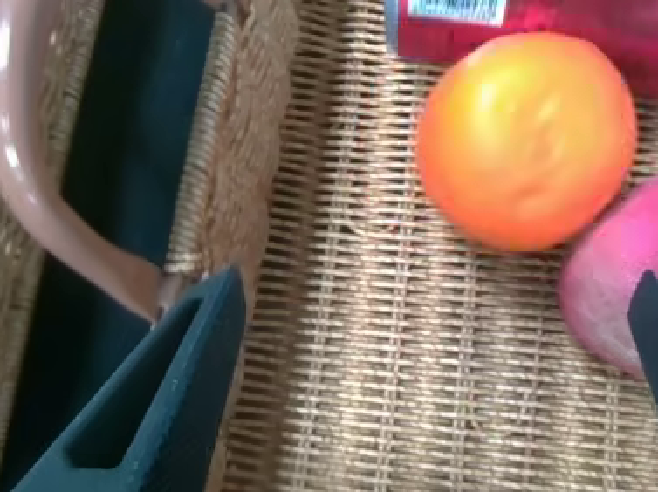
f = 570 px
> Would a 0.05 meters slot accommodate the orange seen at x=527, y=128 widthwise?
no
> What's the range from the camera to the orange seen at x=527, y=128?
about 17.6 centimeters
